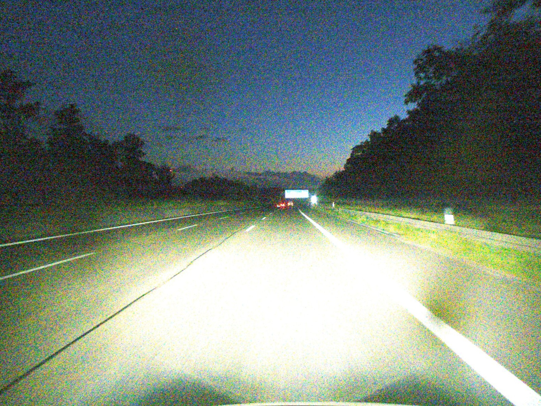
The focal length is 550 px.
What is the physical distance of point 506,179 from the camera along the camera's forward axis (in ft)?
68.3

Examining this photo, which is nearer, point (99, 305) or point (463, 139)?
point (99, 305)

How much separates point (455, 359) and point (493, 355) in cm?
38

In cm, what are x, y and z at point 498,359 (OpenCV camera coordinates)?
(226, 148, 533)

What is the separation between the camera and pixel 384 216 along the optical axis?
30.3 metres

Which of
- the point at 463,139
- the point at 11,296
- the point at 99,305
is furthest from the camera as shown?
the point at 463,139

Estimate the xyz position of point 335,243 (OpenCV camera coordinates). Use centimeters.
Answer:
(236, 138, 1971)

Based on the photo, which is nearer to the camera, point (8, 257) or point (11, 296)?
point (11, 296)

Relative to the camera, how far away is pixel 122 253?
16.2 meters

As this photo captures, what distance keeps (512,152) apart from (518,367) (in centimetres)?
1699

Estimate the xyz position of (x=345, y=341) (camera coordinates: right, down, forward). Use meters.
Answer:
(0.82, 1.45, 5.99)

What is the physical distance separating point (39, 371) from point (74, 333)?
4.87 ft

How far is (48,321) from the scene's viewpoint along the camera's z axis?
7132 mm

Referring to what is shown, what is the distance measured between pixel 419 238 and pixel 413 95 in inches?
1892

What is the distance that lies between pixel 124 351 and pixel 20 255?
10.9 metres

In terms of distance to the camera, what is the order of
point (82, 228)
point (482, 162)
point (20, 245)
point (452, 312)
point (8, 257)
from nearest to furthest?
1. point (452, 312)
2. point (8, 257)
3. point (20, 245)
4. point (482, 162)
5. point (82, 228)

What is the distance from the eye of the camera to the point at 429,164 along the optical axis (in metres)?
31.2

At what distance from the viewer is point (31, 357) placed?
18.1 feet

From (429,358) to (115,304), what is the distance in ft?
15.8

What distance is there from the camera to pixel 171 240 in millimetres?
20929

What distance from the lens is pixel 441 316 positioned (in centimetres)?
733

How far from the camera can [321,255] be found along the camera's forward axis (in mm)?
15629
